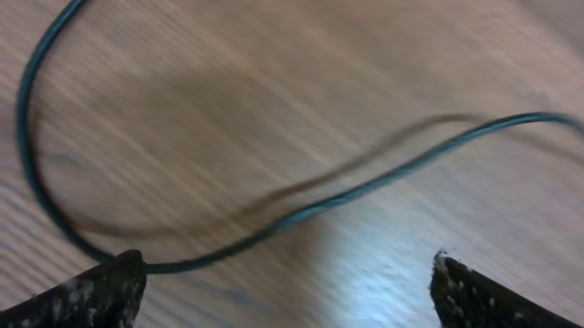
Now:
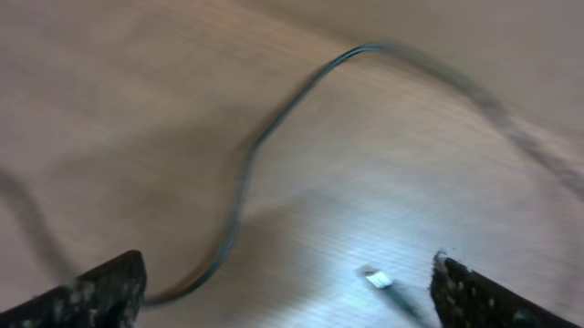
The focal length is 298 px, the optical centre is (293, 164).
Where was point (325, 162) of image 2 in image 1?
[540, 195]
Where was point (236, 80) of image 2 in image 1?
[451, 61]
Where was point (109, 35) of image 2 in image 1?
out of view
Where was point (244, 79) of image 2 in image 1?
[460, 62]
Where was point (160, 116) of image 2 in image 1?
[354, 78]
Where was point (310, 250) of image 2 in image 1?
hidden
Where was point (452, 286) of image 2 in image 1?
on the gripper
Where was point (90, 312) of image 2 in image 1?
on the gripper
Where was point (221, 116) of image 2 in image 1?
[427, 100]
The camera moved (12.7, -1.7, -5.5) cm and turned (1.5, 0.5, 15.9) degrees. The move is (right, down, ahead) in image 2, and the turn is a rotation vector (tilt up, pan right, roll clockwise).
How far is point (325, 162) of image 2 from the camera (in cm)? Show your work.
Match in image 1: (540, 195)
Lens distortion: small
Corrected for the turn = (540, 195) rotated by (-1.5, -0.5, -15.9) degrees = (536, 134)
Disparity in x = 536 - 325 = 211 px
Pixels from centre = 536 - 293 = 243 px
Depth = (focal length · move right - pixels from centre · move ahead) / disparity = (298 · 12.7 - 243 · (-5.5)) / 211 = (3784.6 - (-1336.5)) / 211 = 5121.1 / 211 = 24.3 cm
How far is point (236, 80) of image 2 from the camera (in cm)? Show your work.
Match in image 1: (451, 61)
Lens distortion: small
Corrected for the turn = (451, 61) rotated by (-1.5, -0.5, -15.9) degrees = (413, 32)
Disparity in x = 413 - 236 = 177 px
Pixels from centre = 413 - 293 = 120 px
Depth = (focal length · move right - pixels from centre · move ahead) / disparity = (298 · 12.7 - 120 · (-5.5)) / 177 = (3784.6 - (-660)) / 177 = 4444.6 / 177 = 25.1 cm
